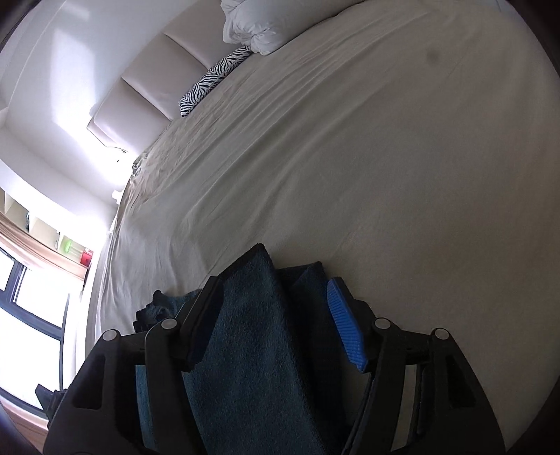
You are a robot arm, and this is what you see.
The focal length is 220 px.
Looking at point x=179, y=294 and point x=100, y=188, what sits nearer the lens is point x=179, y=294.
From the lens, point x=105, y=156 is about 1.41 metres away.
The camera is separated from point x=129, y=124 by 1.25 metres.
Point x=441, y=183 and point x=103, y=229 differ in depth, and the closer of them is point x=441, y=183.
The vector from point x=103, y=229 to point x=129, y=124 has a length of 0.99 metres.
